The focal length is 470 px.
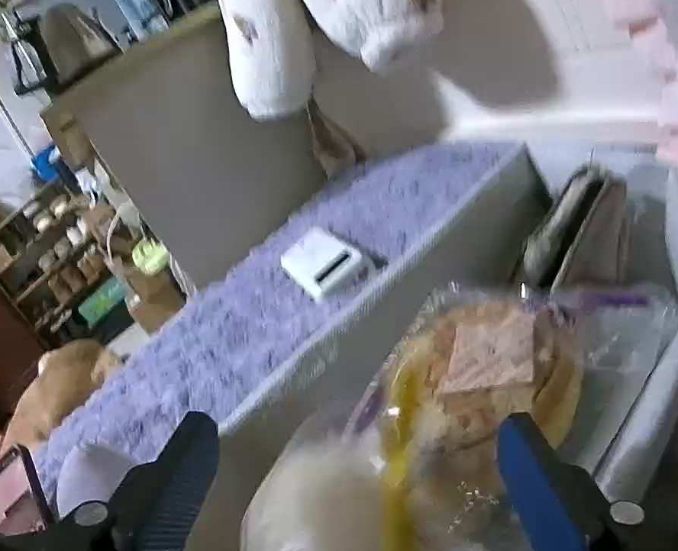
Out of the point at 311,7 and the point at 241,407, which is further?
the point at 311,7

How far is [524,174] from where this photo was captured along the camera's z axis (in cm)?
27.5

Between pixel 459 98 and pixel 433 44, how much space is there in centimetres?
7.9

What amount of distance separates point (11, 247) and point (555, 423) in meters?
2.584

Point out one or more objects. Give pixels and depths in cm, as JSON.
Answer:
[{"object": "round bread packet", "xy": [488, 368], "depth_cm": 16.2}, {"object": "bun", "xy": [334, 538], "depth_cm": 13.8}]

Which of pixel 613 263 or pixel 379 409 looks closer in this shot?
pixel 379 409

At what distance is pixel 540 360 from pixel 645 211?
0.133m

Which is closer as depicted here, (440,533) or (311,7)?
(440,533)

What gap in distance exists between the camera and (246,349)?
47.2 centimetres

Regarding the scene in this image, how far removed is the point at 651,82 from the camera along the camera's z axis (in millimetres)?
346

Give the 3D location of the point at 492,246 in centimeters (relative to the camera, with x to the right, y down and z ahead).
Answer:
(9.0, -1.8, 26.8)

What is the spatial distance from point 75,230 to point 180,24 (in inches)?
75.57

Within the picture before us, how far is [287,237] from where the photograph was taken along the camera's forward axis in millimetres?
672

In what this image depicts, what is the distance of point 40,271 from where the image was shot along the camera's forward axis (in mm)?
2113

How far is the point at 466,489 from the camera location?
0.459 feet

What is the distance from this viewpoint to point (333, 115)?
0.783 metres

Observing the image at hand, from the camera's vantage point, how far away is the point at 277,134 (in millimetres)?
774

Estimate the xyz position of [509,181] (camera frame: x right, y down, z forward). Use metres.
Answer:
(0.104, -0.059, 0.272)
